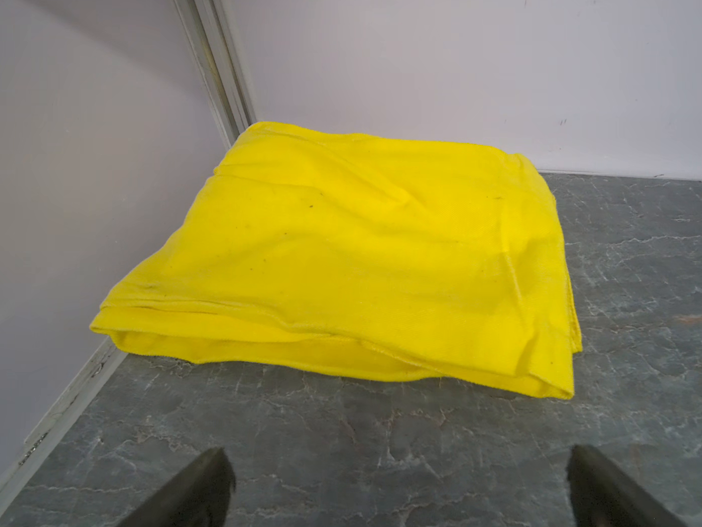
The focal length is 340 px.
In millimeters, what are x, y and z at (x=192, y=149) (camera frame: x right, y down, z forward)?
(-178, -123, 422)

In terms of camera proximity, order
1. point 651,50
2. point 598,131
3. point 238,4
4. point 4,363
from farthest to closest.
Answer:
point 238,4, point 598,131, point 651,50, point 4,363

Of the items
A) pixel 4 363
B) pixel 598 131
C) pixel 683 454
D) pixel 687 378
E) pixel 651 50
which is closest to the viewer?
pixel 683 454

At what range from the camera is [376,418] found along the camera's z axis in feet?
0.70

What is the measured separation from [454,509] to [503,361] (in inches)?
3.09

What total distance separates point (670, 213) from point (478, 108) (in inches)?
8.77

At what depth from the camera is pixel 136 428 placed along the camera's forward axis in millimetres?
233

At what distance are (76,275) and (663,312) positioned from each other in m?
0.48

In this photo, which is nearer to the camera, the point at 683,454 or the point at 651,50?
the point at 683,454

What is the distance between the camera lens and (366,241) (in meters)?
0.29

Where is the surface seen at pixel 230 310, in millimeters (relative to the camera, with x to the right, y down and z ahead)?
(-80, 31, 243)

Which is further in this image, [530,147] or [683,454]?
[530,147]

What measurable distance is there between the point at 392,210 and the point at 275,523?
8.96 inches

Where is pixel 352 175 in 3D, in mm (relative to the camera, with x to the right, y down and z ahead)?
(4, -76, 324)

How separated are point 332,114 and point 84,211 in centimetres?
27.0

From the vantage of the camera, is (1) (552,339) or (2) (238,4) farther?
(2) (238,4)

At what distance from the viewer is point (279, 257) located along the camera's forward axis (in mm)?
284

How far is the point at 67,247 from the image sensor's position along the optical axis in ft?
1.02

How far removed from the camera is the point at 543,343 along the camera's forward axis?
0.613 ft

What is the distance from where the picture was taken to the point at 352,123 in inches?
17.16

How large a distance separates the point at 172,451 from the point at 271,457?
0.06m

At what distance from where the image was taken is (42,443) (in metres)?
0.29

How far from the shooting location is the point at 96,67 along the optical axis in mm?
324
